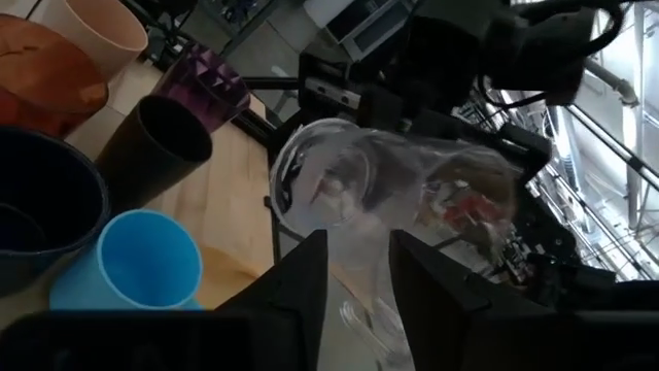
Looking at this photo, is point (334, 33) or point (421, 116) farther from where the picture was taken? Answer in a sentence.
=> Comparing point (334, 33) with point (421, 116), the object at greater depth is point (334, 33).
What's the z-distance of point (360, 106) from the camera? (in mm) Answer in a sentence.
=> The estimated depth of point (360, 106) from the camera is 234 millimetres.
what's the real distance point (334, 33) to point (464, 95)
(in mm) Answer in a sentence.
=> Measured point to point, point (334, 33) and point (464, 95) are 5652 millimetres apart.
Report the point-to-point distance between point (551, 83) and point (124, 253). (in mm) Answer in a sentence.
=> The straight-line distance between point (551, 83) and point (124, 253) is 382 millimetres.
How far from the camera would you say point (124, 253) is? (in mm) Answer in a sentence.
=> The distance from the camera to point (124, 253) is 300 millimetres.
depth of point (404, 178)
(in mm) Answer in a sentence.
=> The z-distance from the camera to point (404, 178) is 159 millimetres.
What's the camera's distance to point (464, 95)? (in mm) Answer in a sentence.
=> From the look of it, point (464, 95) is 237 millimetres from the camera.
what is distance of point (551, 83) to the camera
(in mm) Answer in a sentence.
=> The camera is separated from point (551, 83) by 247 millimetres.
